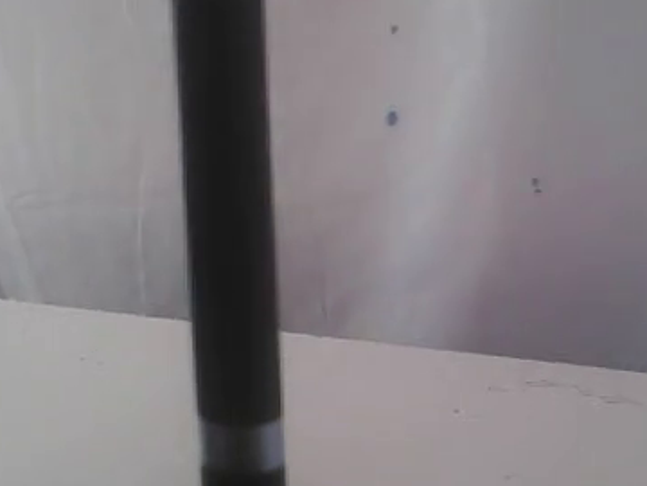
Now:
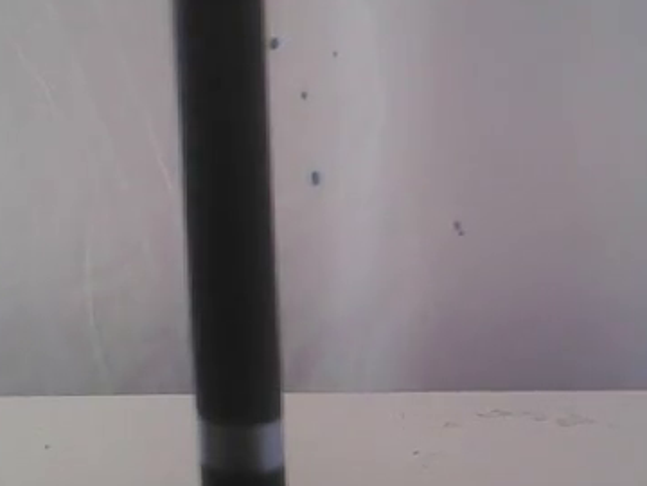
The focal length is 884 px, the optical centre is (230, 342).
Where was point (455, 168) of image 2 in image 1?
[541, 125]
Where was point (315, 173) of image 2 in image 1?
[393, 113]
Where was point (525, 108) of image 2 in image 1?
[625, 71]
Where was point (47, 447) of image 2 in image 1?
[85, 359]
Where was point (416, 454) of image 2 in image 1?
[459, 413]
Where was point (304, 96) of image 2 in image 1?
[394, 30]
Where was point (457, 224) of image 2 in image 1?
[533, 184]
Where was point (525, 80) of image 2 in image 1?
[631, 40]
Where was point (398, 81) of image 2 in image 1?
[494, 27]
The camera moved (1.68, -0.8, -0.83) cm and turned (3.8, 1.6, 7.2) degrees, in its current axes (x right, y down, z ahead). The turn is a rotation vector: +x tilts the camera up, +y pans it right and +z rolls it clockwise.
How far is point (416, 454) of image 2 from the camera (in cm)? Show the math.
In image 1: (459, 413)
Lens distortion: small
Corrected for the turn = (459, 413) rotated by (-3.8, -1.6, -7.2) degrees = (445, 444)
Disparity in x = 445 - 416 = 29 px
Pixels from centre = 445 - 230 = 215 px
Depth = (focal length * move right - pixels from centre * move ahead) / disparity = (884 * 1.68 - 215 * (-0.83)) / 29 = (1485.12 - (-178.45)) / 29 = 1663.57 / 29 = 57.4 cm
